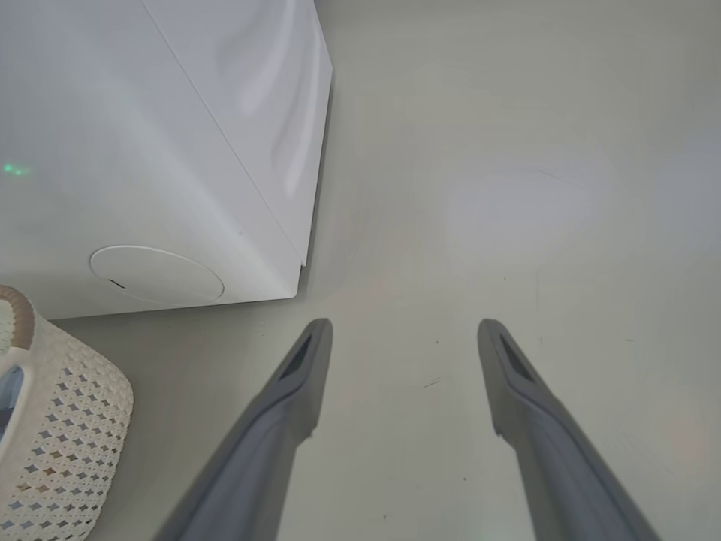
<question>For pixel (127, 57) and the washer at (137, 150), whose distance to the camera is larger?</question>
<answer>The washer at (137, 150)</answer>
<question>Guess how far pixel (176, 176) is from the lens.</question>
<answer>22.8 cm</answer>
<question>How far is pixel (32, 515) from me, looking through this camera?</question>
<answer>25.7 cm</answer>
<question>How far away from the viewer does pixel (634, 207) sit?</question>
<answer>35.2 cm</answer>
<question>Find the depth of pixel (545, 186).</question>
<answer>39.2 cm</answer>
<question>How far from the washer at (137, 150) is pixel (176, 176)?</question>
<answer>2.3 cm</answer>
<question>What's the extra depth of pixel (24, 248) beyond pixel (79, 111)?</question>
<answer>11.3 cm</answer>
